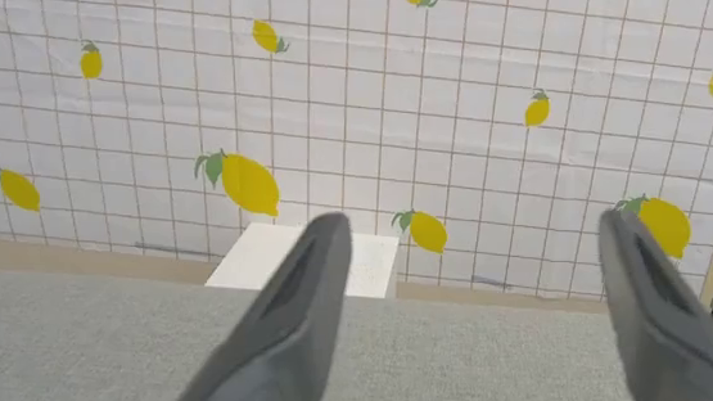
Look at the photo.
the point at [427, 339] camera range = 0.35 m
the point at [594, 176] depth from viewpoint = 0.78 m
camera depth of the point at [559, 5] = 0.71 m
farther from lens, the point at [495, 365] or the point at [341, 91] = the point at [341, 91]
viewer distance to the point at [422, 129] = 0.80 m
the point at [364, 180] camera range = 0.84 m
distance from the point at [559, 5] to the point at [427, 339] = 0.51 m
